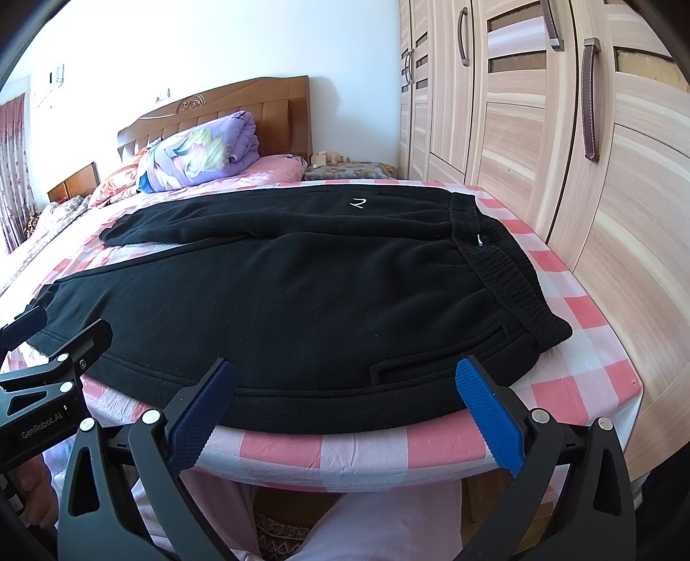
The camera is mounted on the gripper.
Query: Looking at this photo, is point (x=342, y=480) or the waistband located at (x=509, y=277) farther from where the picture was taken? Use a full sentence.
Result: Between point (x=342, y=480) and the waistband located at (x=509, y=277), the object deeper in the scene is the waistband located at (x=509, y=277).
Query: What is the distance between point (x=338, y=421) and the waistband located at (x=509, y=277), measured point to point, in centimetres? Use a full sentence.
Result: The segment joining point (x=338, y=421) and the waistband located at (x=509, y=277) has a length of 22.1 cm.
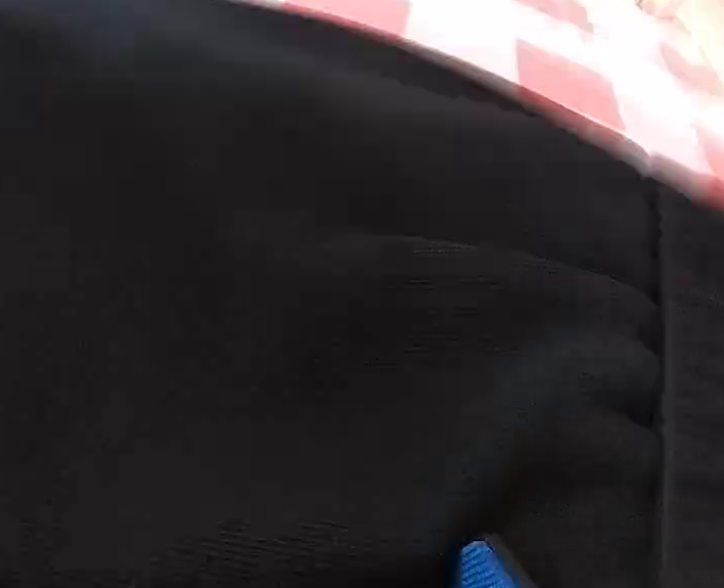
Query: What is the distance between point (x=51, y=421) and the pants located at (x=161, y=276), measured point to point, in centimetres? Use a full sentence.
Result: The segment joining point (x=51, y=421) and the pants located at (x=161, y=276) has a length of 4.2 cm.
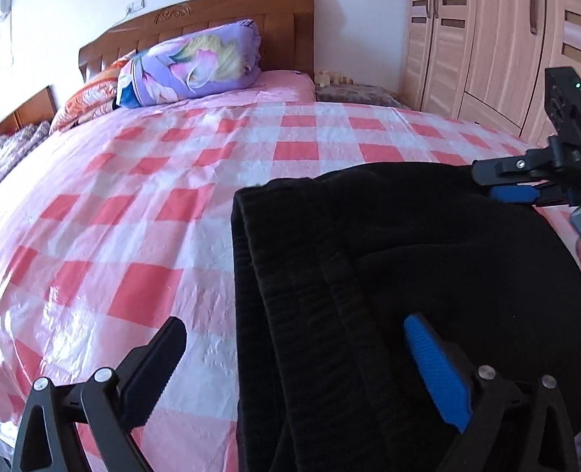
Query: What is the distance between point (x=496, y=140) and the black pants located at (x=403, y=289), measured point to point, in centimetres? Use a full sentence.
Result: The segment joining point (x=496, y=140) and the black pants located at (x=403, y=289) has a length of 54.2 cm.
